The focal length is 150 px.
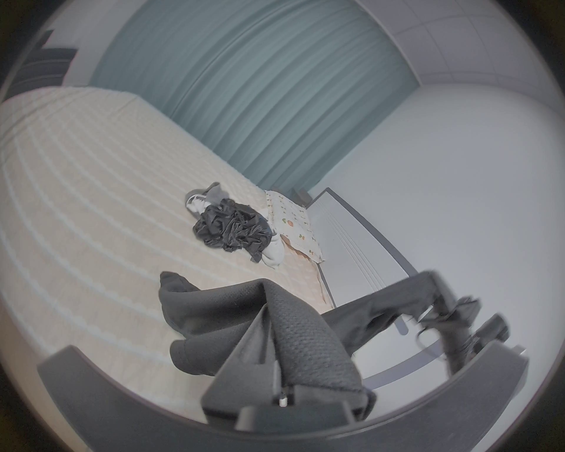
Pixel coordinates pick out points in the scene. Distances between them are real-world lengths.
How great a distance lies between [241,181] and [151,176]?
2.438 ft

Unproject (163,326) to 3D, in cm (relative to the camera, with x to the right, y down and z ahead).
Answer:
(-22.5, 19.2, 21.3)

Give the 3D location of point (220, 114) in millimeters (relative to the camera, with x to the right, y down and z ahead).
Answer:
(-597, -1097, 1242)

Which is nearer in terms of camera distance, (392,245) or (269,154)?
(392,245)

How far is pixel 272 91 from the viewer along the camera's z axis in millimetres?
1186

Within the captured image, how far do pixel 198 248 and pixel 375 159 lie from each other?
1.495m

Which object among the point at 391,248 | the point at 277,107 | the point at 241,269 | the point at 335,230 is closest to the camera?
the point at 241,269

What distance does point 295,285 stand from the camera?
666mm

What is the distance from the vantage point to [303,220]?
1.241m

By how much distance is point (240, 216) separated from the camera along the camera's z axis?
56.3 centimetres

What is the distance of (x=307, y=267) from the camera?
2.989ft

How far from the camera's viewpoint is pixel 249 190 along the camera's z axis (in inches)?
44.56

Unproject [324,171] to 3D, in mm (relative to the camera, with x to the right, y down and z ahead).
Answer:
(509, -640, 1715)

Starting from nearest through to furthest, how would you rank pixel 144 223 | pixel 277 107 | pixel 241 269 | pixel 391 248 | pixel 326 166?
pixel 144 223 < pixel 241 269 < pixel 391 248 < pixel 277 107 < pixel 326 166

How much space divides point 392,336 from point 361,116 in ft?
6.536

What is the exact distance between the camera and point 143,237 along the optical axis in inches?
11.74

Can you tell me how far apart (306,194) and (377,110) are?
4.500ft

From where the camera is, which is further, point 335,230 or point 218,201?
point 335,230

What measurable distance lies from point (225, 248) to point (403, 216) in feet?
3.053

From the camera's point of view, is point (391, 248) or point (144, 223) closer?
point (144, 223)

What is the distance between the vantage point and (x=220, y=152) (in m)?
1.444

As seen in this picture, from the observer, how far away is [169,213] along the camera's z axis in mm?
413

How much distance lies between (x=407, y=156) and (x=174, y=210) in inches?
58.57
